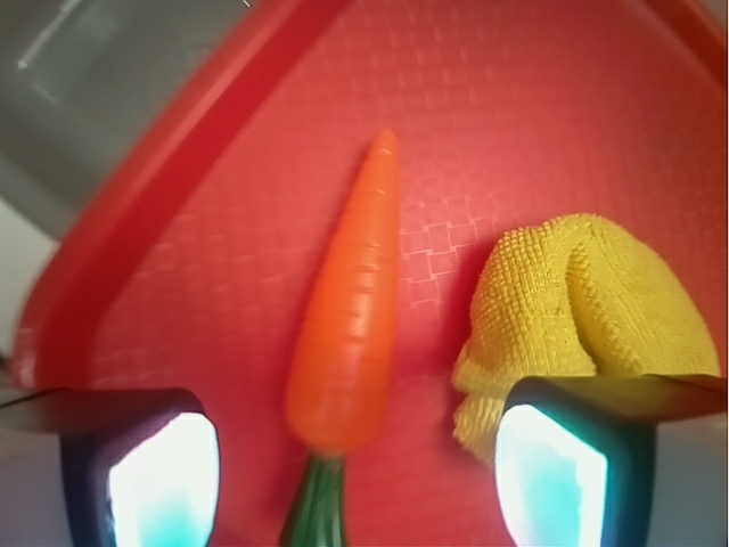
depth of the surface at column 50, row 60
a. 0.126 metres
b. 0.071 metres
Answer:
a. 0.126 metres
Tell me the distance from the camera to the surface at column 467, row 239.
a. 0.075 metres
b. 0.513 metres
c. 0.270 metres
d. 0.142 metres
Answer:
d. 0.142 metres
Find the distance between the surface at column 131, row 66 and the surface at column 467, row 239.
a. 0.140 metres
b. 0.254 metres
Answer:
a. 0.140 metres
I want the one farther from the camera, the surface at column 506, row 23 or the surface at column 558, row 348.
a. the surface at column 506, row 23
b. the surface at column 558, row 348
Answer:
a. the surface at column 506, row 23
